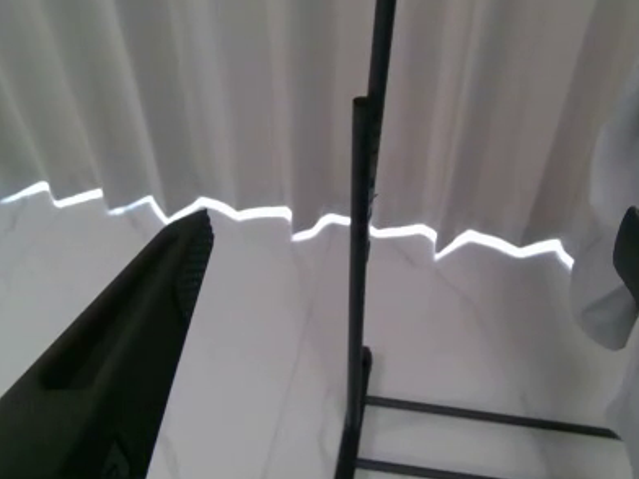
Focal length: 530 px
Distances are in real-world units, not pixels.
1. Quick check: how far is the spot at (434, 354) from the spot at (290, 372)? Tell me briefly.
Around 0.35 m.
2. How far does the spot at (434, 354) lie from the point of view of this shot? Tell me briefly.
I'd estimate 1.27 m.
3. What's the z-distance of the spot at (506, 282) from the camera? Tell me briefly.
1.46 m, roughly.
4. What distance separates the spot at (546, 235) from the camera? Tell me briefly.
The spot at (546, 235) sits about 1.48 m away.
